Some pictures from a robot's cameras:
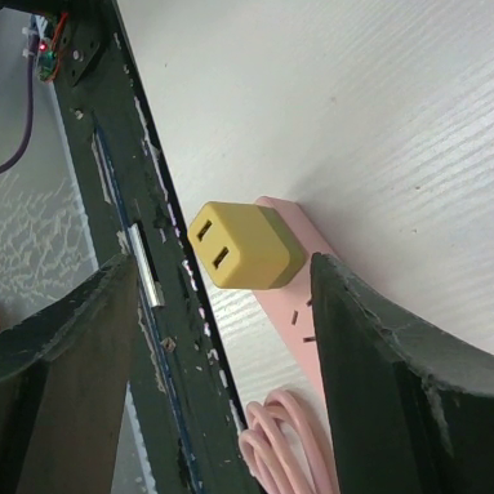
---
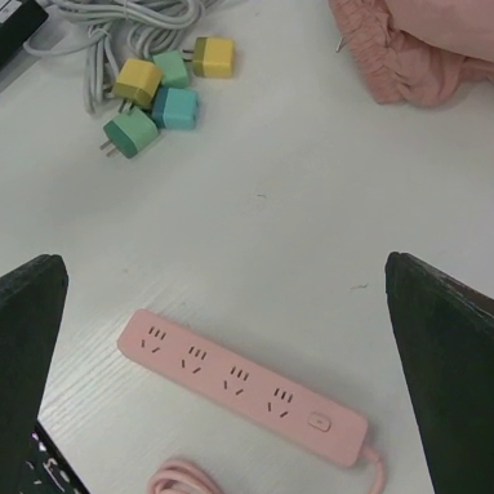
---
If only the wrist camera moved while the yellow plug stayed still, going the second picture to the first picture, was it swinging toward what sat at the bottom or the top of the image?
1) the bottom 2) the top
2
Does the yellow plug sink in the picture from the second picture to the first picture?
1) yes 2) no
1
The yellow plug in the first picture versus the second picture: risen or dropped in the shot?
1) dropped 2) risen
1
